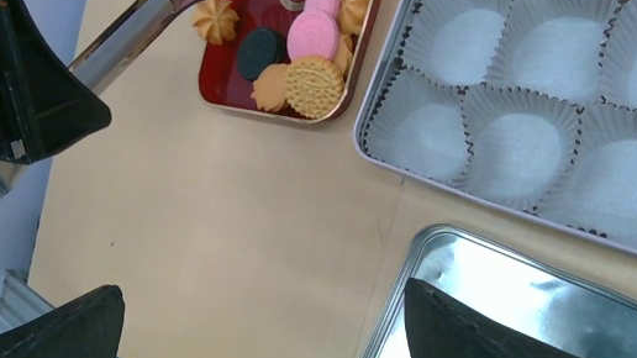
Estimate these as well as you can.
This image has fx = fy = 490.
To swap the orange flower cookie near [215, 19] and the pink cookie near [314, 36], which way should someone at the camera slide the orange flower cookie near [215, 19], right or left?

right

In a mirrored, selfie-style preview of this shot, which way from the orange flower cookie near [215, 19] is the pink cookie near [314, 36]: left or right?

left

